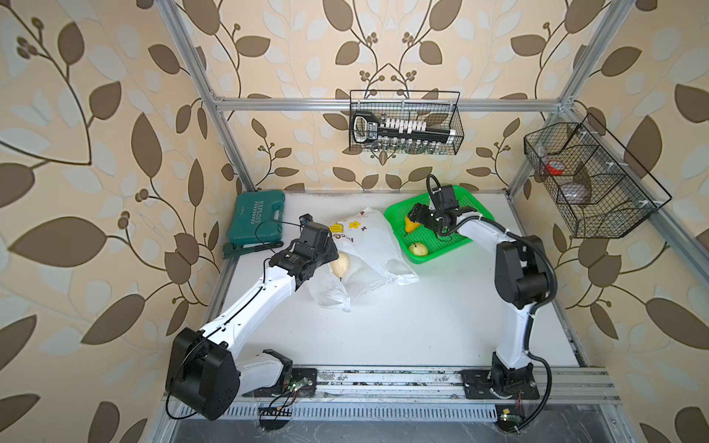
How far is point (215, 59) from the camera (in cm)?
85.3
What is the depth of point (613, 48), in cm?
76.9
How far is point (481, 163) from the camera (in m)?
1.148
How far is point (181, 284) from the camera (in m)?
0.812
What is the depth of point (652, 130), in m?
0.653
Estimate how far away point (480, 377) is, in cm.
75.9
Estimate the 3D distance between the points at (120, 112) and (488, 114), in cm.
107.5
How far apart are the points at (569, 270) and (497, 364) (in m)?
0.486
